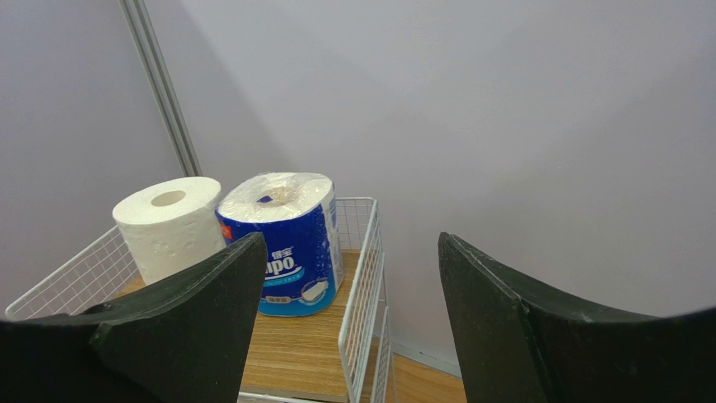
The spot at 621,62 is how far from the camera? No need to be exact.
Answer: 0.40 m.
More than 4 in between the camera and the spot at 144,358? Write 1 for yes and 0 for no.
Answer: 0
